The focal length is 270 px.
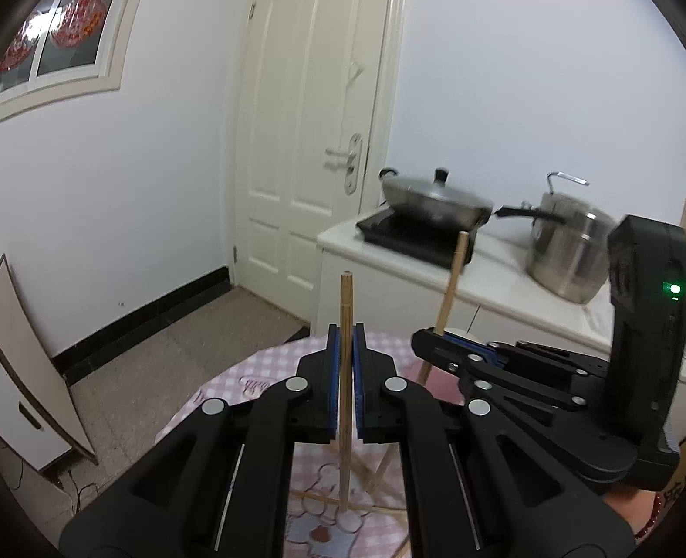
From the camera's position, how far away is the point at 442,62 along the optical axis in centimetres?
67.5

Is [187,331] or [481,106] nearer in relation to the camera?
[481,106]

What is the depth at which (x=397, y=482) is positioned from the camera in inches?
9.27

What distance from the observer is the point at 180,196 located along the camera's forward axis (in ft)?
4.05

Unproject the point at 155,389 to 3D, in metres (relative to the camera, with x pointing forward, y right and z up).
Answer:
(0.926, -0.845, -0.515)

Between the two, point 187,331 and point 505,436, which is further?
point 187,331

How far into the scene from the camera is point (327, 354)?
0.318 feet

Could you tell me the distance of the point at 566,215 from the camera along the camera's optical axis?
458 mm

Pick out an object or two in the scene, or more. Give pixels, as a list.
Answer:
- wooden chopstick (345, 379)

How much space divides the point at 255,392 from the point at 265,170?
1.21 metres

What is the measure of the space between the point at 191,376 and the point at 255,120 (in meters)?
1.30

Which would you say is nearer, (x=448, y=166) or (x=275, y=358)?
(x=275, y=358)

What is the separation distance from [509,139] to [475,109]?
15.8 centimetres

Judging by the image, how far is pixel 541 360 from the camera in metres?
0.12

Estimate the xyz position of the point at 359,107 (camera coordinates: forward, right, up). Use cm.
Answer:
(90.3, 6.2, 67.0)

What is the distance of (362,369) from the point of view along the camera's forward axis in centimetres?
8.8

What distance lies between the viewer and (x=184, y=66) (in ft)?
2.83

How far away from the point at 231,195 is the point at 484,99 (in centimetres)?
139.7
